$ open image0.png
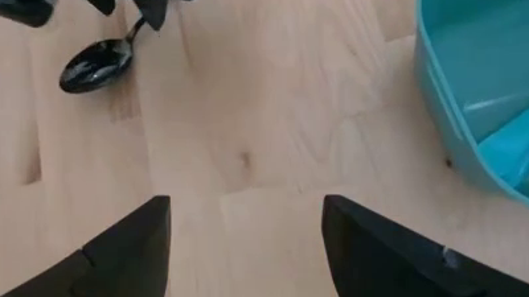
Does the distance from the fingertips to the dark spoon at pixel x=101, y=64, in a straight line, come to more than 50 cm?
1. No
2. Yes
1.

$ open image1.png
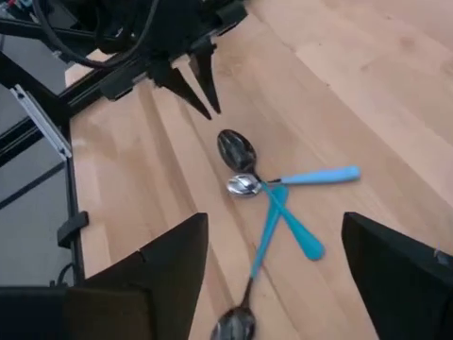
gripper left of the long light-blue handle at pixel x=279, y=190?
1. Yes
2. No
1.

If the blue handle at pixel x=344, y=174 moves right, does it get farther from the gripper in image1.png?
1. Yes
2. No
1.

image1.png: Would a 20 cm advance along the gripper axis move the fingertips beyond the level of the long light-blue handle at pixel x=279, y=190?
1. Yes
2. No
2.

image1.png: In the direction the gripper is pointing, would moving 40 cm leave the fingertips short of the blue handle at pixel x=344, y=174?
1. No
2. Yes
1.

